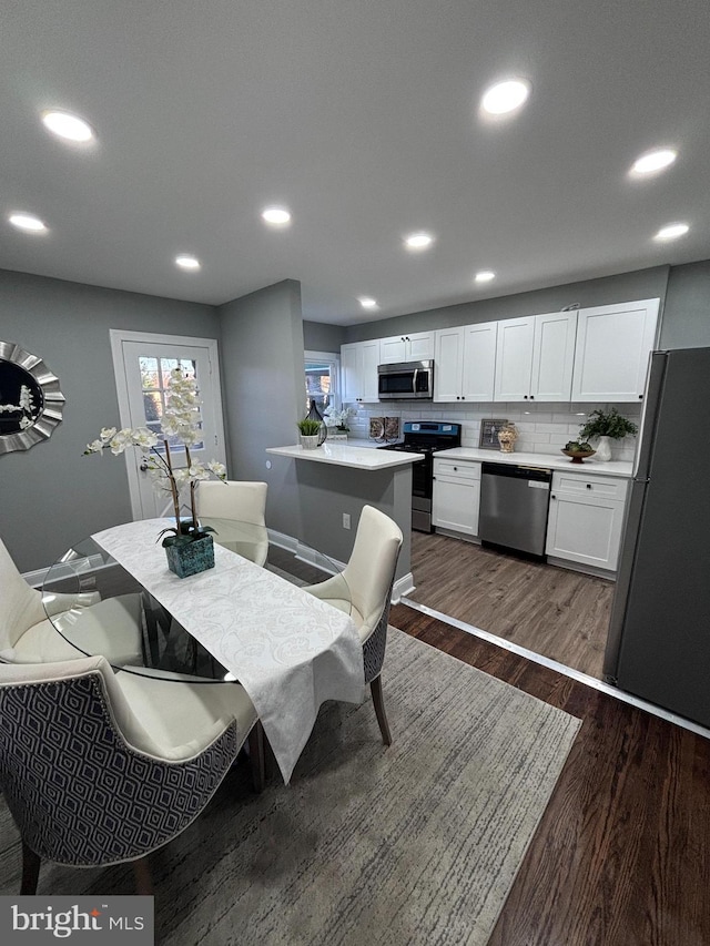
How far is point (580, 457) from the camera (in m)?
3.301
